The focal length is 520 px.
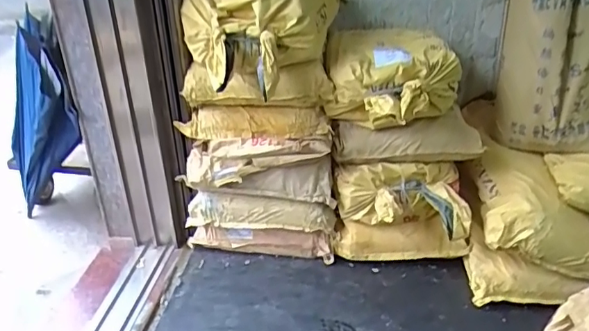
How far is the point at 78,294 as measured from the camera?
5.705ft

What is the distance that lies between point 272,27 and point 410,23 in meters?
0.754

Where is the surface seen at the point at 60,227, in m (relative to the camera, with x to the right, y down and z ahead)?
(-1.036, 0.275, 2.313)

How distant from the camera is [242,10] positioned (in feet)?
4.282

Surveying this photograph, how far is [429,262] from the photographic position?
66.99 inches

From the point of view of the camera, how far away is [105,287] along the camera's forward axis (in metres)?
1.711

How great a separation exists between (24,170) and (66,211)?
0.850 ft

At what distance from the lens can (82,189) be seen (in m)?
2.341

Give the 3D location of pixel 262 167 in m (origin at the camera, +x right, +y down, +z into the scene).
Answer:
(-0.096, 0.007, 1.562)

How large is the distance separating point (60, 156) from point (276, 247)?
110.8 cm

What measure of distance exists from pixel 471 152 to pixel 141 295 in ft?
3.557

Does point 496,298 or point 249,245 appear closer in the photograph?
point 496,298

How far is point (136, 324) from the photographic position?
58.58 inches

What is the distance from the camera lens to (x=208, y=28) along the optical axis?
1.299 m

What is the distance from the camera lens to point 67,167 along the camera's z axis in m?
2.295

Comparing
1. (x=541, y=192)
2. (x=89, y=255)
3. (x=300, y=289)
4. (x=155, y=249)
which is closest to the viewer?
(x=541, y=192)

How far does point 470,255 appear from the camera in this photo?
1616mm

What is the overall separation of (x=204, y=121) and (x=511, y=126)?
37.35 inches

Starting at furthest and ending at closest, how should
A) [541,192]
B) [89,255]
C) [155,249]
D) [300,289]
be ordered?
[89,255]
[155,249]
[300,289]
[541,192]

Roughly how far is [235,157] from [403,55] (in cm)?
55.9

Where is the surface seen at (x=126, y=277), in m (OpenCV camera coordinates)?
(-0.556, 0.368, 1.726)

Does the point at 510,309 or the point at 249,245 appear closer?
the point at 510,309
